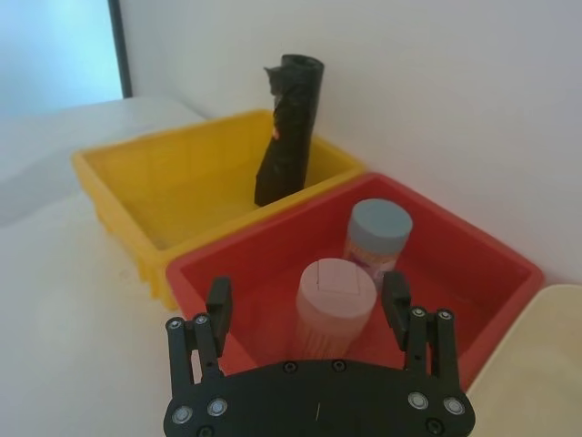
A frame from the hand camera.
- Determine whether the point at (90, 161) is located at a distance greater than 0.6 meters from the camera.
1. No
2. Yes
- 1
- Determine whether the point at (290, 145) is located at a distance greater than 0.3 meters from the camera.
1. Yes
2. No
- 1
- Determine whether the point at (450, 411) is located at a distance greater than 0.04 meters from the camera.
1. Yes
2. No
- 1
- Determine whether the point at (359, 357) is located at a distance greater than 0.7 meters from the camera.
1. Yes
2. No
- 2
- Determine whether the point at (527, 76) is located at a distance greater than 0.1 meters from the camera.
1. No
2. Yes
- 2
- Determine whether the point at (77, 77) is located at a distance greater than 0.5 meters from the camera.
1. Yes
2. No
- 1
